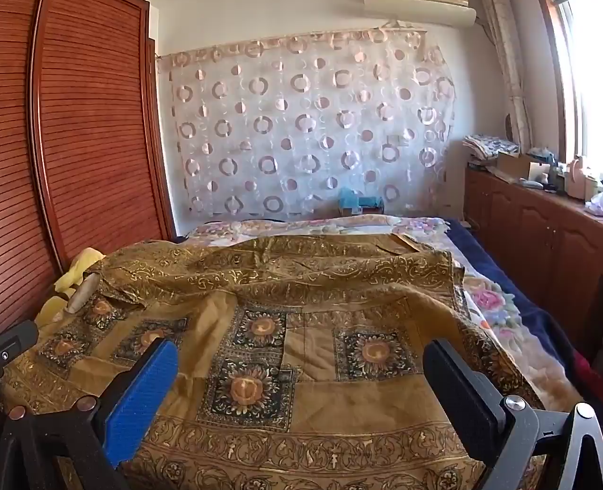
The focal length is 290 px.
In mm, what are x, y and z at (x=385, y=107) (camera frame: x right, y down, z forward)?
(615, -1017, 1948)

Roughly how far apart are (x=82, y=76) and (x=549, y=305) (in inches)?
90.78

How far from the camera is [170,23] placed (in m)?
1.831

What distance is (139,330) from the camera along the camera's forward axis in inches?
13.98

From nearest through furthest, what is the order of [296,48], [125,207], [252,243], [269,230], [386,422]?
[386,422], [252,243], [125,207], [269,230], [296,48]

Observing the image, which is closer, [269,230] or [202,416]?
[202,416]

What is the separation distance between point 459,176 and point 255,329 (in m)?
2.231

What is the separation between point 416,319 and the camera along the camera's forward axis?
332 millimetres

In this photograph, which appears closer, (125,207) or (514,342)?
(514,342)

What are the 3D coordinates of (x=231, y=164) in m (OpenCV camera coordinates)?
(-0.550, -0.635, 2.221)

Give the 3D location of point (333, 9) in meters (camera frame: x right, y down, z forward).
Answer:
(0.243, -1.815, 1.714)

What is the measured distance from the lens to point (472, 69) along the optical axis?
1741 mm

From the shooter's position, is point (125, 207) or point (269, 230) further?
point (269, 230)

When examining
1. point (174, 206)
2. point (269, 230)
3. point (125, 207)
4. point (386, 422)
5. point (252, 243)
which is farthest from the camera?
point (174, 206)

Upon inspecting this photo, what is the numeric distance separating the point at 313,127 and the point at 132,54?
138.0 centimetres

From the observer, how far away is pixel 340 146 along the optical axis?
2.104 m

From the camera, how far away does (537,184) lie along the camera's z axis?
126.3cm

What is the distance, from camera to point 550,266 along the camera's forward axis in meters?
1.074

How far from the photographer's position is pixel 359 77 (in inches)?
74.37

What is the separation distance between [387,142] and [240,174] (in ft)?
3.780

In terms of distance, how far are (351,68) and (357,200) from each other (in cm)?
101.3

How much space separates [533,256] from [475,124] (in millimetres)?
1227

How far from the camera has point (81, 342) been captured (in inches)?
12.43
